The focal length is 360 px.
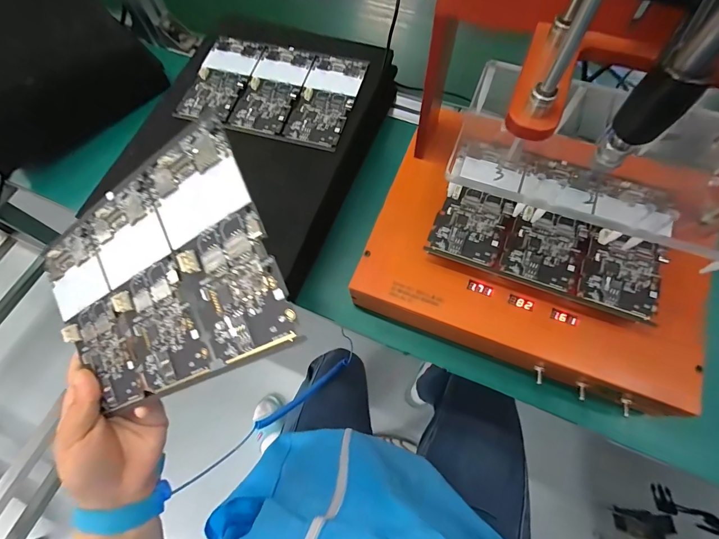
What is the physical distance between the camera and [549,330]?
1.131ft

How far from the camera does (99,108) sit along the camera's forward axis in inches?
21.14

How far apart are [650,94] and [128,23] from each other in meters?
0.740

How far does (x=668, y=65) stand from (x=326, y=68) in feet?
1.194

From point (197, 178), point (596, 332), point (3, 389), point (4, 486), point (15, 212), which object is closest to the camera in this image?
point (197, 178)

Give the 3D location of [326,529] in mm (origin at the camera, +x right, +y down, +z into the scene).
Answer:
(-24, 189, 264)

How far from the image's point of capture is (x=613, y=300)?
0.317 m

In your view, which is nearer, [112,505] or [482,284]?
[112,505]

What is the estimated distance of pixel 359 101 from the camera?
0.435m

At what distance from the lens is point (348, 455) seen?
0.412 metres

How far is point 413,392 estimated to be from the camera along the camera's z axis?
103.5 centimetres

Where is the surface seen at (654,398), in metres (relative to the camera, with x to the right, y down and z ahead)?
(0.264, 0.115, 0.325)

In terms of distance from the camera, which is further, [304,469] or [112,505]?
[304,469]

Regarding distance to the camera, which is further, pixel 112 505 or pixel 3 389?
pixel 3 389

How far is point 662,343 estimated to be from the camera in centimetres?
31.9

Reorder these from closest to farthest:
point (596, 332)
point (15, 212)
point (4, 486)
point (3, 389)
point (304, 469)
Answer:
point (596, 332), point (304, 469), point (15, 212), point (4, 486), point (3, 389)

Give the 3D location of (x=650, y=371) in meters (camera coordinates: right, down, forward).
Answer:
(0.259, 0.091, 0.325)

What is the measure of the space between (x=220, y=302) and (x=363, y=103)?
0.322 metres

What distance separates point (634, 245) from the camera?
33.4cm

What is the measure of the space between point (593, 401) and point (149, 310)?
15.87 inches

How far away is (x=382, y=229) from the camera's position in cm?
38.5

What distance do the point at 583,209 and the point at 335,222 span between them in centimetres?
27.5

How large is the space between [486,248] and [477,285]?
0.125ft
